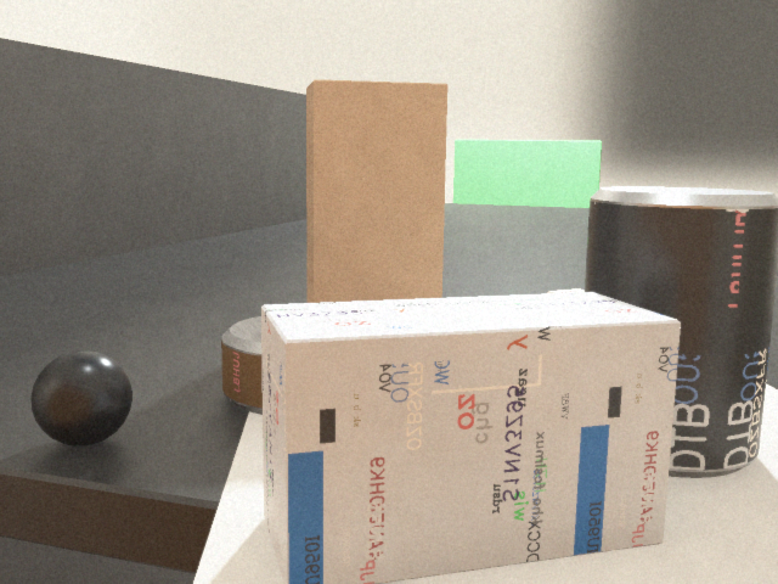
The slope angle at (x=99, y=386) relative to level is 63°.
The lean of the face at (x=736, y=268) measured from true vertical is 0°.
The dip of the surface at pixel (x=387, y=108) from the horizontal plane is 90°.
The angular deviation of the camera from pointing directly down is 80°.
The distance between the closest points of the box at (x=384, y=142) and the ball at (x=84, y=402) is 18.9 cm.
